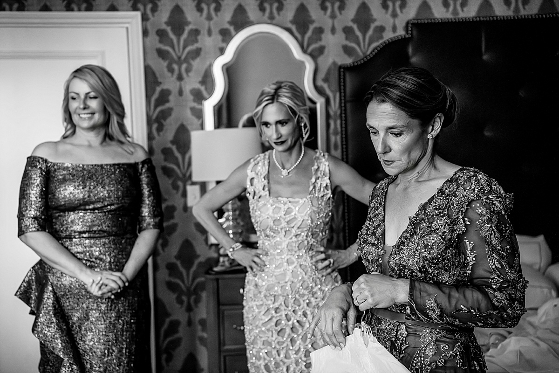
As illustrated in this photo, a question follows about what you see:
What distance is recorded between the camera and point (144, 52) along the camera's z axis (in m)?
3.42

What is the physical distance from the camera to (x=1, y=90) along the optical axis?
3.36 metres

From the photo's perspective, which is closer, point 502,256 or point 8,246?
point 502,256

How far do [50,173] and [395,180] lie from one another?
154 cm

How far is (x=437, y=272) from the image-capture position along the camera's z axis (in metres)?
1.35

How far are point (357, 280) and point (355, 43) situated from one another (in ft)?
8.21

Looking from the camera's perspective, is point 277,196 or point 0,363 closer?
point 277,196

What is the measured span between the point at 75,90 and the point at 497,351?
2514 millimetres

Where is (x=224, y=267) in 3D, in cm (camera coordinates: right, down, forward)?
(-33, 49, 306)

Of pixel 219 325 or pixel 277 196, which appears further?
pixel 219 325

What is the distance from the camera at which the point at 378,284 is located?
130 cm

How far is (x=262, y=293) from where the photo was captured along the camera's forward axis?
7.81 feet

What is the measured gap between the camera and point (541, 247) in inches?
121

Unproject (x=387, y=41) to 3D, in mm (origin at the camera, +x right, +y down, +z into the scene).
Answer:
(681, -912, 3207)

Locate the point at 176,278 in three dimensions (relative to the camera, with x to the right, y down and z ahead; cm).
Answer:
(-71, 63, 353)

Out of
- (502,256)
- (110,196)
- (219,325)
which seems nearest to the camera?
(502,256)

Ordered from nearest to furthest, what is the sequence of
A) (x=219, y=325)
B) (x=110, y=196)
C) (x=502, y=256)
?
(x=502, y=256)
(x=110, y=196)
(x=219, y=325)

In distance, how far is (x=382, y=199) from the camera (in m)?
1.62

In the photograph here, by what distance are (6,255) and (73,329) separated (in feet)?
4.73

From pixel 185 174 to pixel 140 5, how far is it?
1.16 m

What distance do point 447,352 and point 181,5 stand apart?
2.88 metres

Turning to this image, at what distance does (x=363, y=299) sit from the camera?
129 centimetres

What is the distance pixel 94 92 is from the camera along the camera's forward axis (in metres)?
2.33
